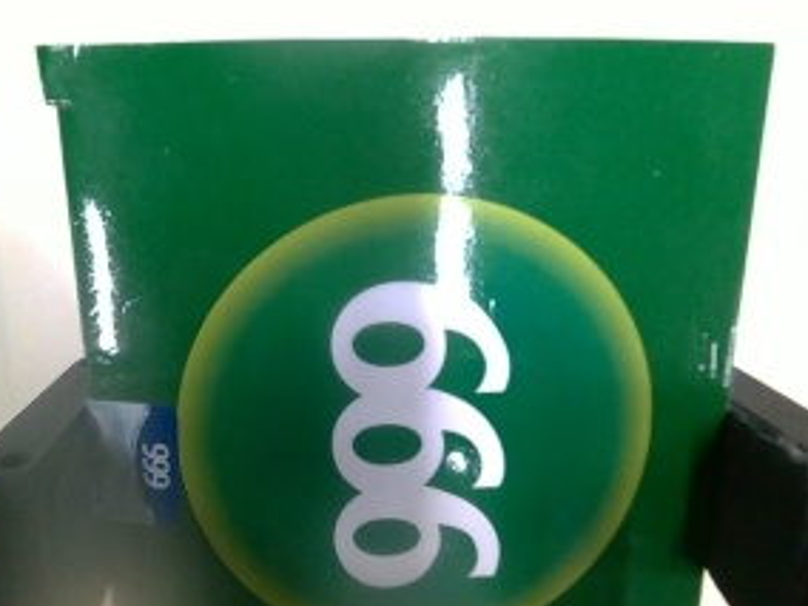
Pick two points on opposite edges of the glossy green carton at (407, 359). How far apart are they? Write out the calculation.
Actual size ~ 7.7 cm
Opposite edges: (89, 359), (729, 359)
Apparent size = 729 - 89 = 640 px
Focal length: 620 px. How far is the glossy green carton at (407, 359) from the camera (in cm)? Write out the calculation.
Distance from the camera = focal length * actual size / apparent size = 620 * 7.7 / 640 = 7.5 cm
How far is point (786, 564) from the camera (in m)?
0.067
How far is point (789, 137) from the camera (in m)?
0.255
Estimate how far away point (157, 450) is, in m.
0.077
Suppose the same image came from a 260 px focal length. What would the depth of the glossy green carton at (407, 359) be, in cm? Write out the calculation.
Distance from the camera = focal length * actual size / apparent size = 260 * 7.7 / 640 = 3.1 cm
